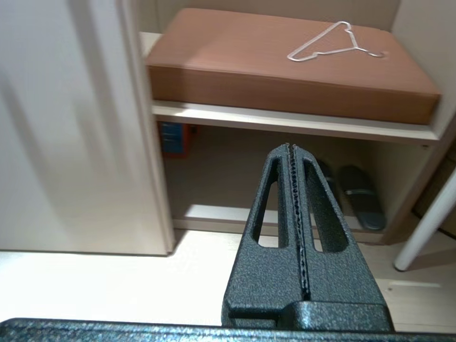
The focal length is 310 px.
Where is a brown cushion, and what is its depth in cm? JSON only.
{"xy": [219, 63], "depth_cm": 67.6}
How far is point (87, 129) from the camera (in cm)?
59.2
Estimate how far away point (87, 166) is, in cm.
65.1
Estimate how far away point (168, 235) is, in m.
0.830
